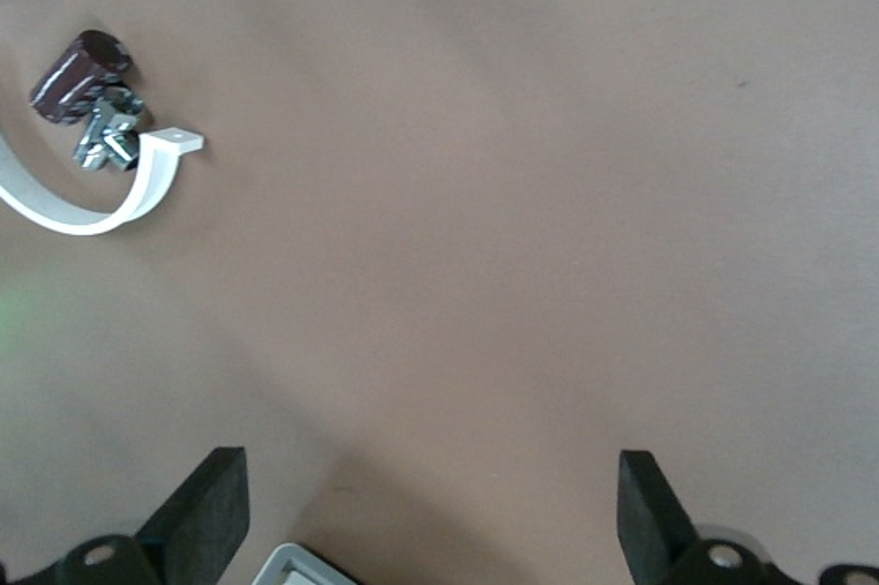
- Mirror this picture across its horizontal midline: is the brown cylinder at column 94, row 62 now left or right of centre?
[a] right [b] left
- [b] left
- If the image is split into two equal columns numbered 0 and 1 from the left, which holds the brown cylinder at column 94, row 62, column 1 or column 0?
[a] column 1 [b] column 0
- [b] column 0
